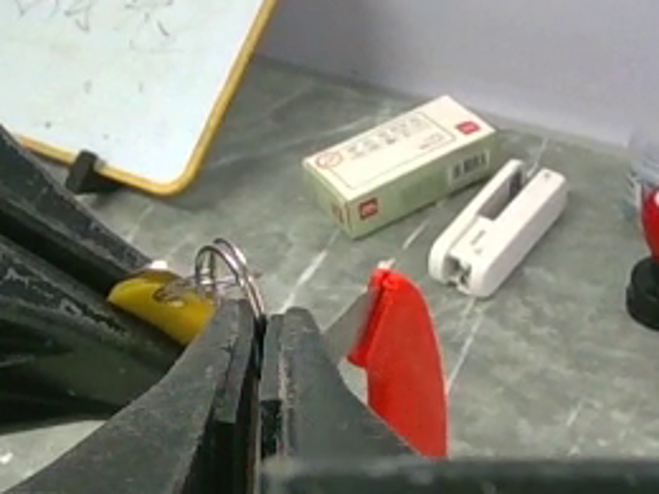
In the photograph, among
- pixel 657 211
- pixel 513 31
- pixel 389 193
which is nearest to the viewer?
pixel 657 211

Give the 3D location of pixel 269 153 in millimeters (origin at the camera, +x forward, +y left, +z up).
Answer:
(700, 42, 66)

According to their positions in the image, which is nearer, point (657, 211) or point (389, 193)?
point (657, 211)

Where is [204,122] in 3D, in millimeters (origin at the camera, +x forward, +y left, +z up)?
(638, 81, 80)

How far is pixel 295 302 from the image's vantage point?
0.581 meters

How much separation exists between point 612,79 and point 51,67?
391 mm

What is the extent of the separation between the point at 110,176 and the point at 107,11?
12.8cm

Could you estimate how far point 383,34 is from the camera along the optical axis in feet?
2.459

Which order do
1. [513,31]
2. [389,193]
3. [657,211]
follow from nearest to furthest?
1. [657,211]
2. [389,193]
3. [513,31]

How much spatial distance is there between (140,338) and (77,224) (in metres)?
0.024

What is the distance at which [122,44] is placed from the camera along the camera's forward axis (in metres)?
0.685

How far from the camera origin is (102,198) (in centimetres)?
67.6

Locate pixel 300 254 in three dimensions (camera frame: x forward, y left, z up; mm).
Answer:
(613, 18, -4)

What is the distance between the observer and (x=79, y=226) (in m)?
0.180

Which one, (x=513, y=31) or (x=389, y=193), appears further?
(x=513, y=31)

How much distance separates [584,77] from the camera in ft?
2.229

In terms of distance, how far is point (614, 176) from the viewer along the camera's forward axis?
0.642 m

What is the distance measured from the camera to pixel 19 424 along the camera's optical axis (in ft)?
0.638

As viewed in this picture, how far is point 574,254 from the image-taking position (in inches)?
23.23

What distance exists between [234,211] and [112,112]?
0.110 m

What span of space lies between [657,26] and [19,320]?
54.7 centimetres

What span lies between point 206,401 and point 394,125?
55.0cm

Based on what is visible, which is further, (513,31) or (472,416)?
(513,31)
